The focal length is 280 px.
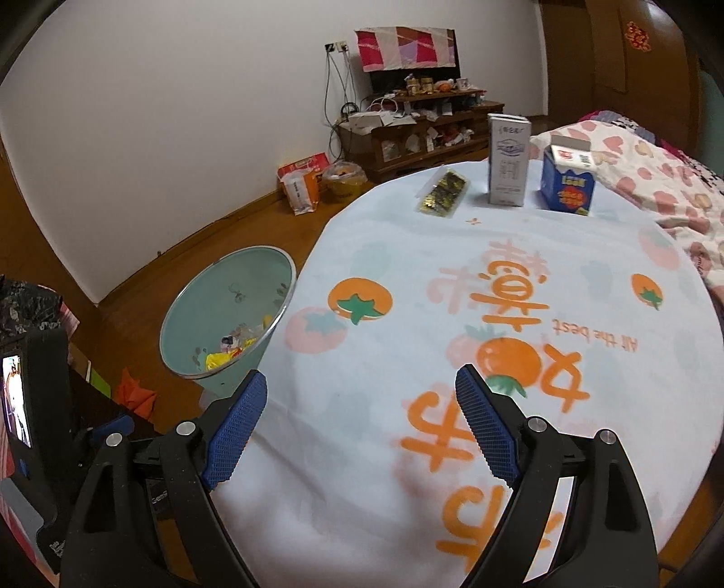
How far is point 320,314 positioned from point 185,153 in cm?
190.1

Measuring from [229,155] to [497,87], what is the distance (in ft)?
9.469

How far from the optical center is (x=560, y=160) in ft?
0.906

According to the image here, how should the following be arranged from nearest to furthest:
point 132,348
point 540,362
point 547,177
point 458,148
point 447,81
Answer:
point 540,362 → point 547,177 → point 132,348 → point 447,81 → point 458,148

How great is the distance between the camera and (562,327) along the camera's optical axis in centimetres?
20.8

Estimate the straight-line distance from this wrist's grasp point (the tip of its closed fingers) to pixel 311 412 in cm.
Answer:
9.8

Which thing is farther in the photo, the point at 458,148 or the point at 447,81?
the point at 458,148

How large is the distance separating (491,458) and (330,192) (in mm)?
1936

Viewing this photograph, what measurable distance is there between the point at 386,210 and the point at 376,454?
1.012 feet

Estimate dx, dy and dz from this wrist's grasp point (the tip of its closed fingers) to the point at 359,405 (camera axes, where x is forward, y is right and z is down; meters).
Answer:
(0.069, 0.000, 0.045)

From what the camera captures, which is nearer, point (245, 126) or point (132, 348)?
point (132, 348)

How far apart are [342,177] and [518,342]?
1588mm

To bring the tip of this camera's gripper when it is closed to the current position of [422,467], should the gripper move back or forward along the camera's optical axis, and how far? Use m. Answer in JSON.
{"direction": "forward", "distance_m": 0.025}

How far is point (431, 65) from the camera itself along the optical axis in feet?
5.327

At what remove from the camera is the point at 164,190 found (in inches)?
59.11

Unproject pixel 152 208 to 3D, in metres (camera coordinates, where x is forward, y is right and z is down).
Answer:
(1.520, -1.463, -0.630)

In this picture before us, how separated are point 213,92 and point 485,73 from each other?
2629mm

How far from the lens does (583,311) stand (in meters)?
0.210

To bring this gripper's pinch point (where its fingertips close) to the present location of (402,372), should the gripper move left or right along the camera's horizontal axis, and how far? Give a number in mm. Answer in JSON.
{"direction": "right", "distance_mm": 34}

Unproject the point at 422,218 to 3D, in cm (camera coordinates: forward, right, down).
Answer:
(34.8, 8.4, -10.2)

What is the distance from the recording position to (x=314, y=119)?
1.737 meters

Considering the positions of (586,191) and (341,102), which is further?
(341,102)

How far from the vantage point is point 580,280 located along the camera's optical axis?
0.235 meters

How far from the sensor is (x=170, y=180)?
1490 millimetres

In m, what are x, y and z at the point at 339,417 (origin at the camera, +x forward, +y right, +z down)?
(0.194, -0.014, 0.089)

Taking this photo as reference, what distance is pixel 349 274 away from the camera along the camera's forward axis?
301 millimetres

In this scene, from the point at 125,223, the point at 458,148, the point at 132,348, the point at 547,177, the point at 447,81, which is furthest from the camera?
the point at 458,148
